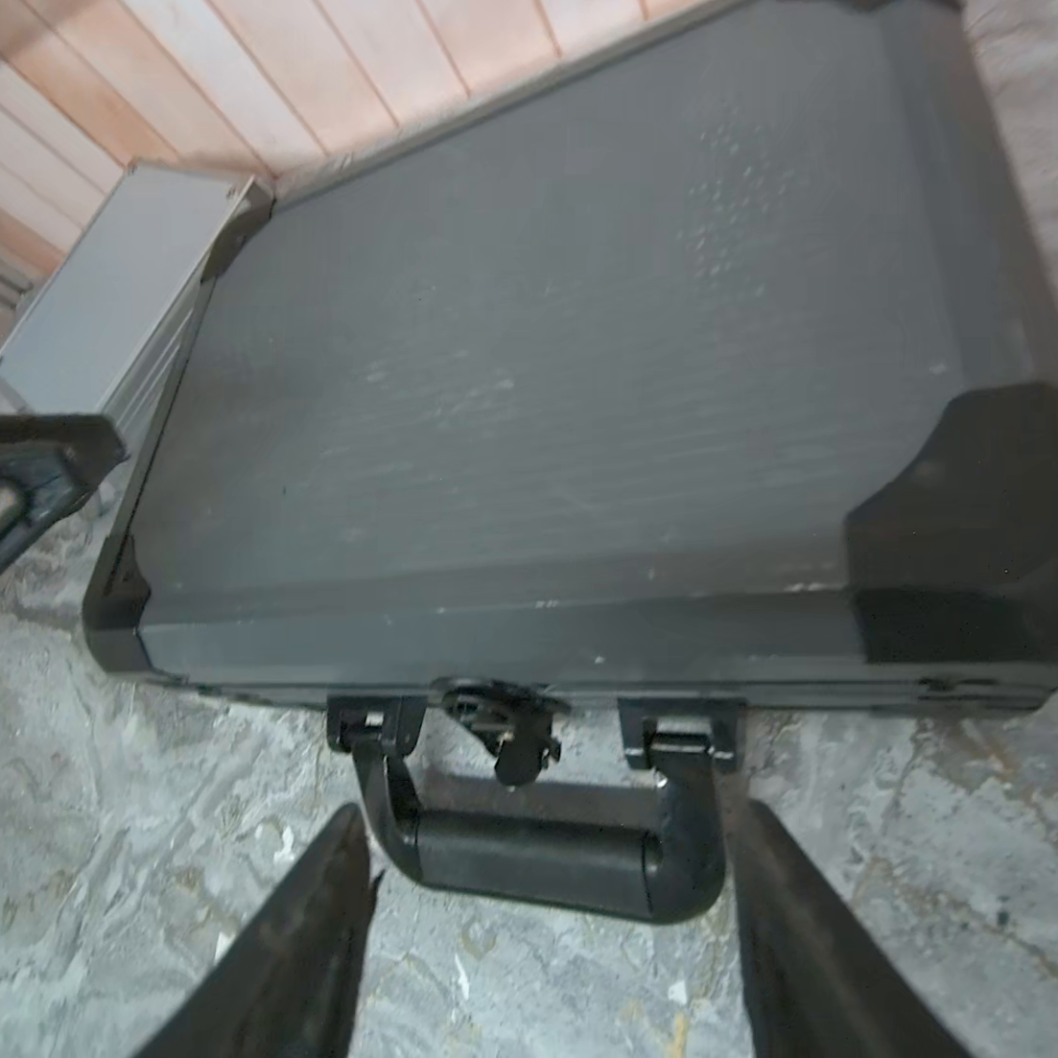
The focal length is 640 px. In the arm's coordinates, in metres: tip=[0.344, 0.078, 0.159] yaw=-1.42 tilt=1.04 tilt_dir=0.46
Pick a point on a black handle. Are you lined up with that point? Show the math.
Black handle: pixel (652, 876)
Where the gripper would land if lowered vertically: (760, 849)
Offset right in the image: about -0.030 m
Offset up in the image: about -0.008 m
Image right, in the arm's axes = (cos(yaw), sin(yaw)) = (cos(-1.42), sin(-1.42)) = (0.150, -0.989)
Image up, in the arm's axes = (-sin(yaw), cos(yaw)) = (0.989, 0.150)
Move = offset right * image right + offset up * image up = -0.030 * (0.150, -0.989) + (-0.008) * (0.989, 0.150) = (-0.012, 0.028) m
Goal = tip + move = (0.344, 0.078) + (-0.012, 0.028) = (0.332, 0.106) m
Distance to move = sqrt((-0.012)^2 + 0.028^2) = 0.030 m
Lined up (within 0.02 m)? 0.030 >= 0.02, so no
